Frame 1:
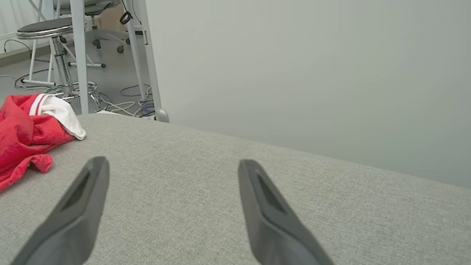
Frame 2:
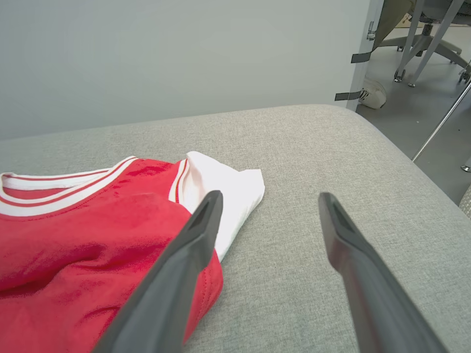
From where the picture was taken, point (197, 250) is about 8.2 cm away.
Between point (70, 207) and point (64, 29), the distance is 43.3 cm.
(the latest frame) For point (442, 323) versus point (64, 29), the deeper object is point (64, 29).
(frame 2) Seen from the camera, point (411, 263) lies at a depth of 19.5 cm.
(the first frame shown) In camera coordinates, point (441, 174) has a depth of 57.7 cm.
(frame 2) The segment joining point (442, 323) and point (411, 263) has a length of 4.8 cm.
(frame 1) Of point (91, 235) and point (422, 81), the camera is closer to point (91, 235).
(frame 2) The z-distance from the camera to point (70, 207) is 24.7 cm.
